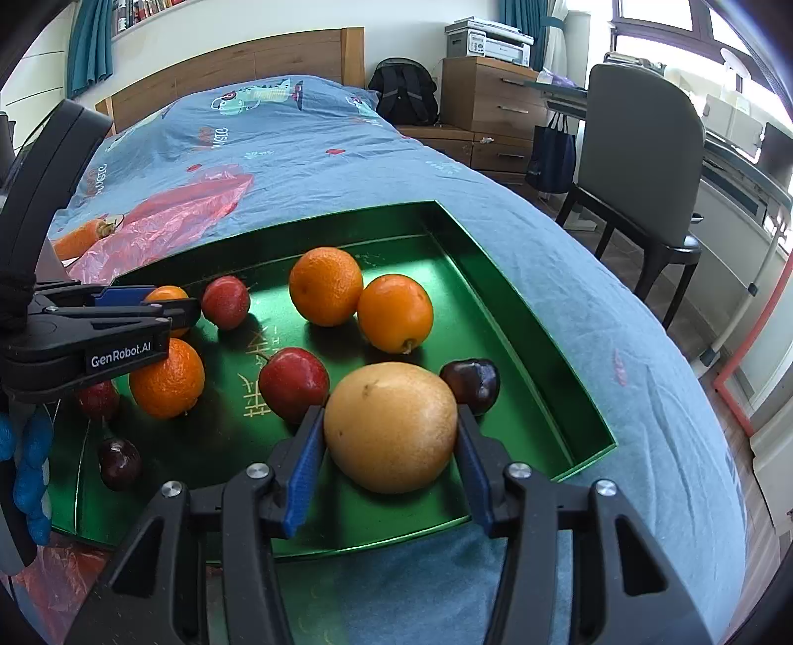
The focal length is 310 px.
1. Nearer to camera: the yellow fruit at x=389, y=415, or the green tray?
the yellow fruit
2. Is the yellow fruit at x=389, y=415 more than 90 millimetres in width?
no
